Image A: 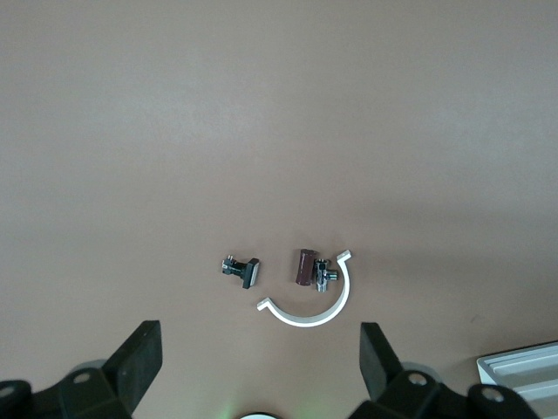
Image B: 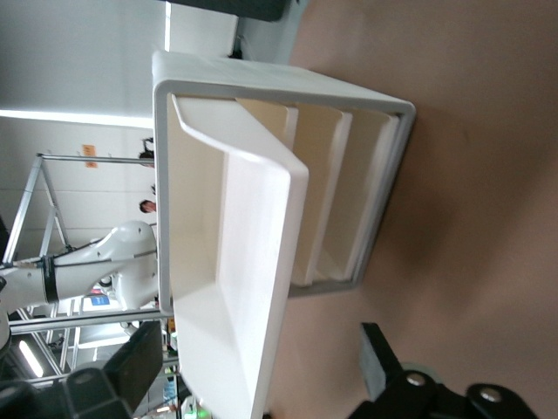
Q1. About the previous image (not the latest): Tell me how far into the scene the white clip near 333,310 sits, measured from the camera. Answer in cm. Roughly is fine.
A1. 62 cm.

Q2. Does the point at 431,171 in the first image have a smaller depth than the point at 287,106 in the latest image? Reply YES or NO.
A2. NO.

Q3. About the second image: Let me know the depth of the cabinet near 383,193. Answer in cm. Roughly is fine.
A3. 44 cm.

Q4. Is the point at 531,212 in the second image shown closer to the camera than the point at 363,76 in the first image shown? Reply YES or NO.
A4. YES.

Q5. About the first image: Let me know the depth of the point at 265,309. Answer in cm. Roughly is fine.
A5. 65 cm.

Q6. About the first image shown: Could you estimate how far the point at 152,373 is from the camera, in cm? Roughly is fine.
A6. 14 cm.

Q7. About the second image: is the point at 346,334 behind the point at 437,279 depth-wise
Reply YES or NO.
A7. YES.

